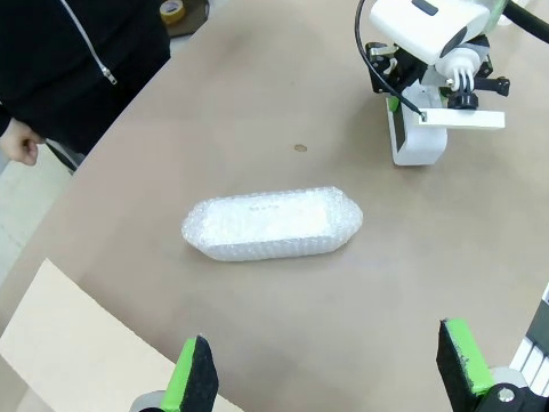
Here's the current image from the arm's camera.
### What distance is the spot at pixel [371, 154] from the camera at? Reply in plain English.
The camera is 50 cm from the spot at pixel [371, 154].

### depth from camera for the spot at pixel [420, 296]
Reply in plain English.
Estimated at 44 cm.

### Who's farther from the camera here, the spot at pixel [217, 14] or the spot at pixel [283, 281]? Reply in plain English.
The more distant is the spot at pixel [217, 14].

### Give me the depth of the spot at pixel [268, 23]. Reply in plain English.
About 58 cm.

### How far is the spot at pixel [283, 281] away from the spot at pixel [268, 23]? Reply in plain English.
About 38 cm.

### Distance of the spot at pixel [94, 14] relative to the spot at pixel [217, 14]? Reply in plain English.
~19 cm

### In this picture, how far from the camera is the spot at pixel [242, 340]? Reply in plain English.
44 cm from the camera.

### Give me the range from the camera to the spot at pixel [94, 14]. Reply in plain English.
About 50 cm from the camera.

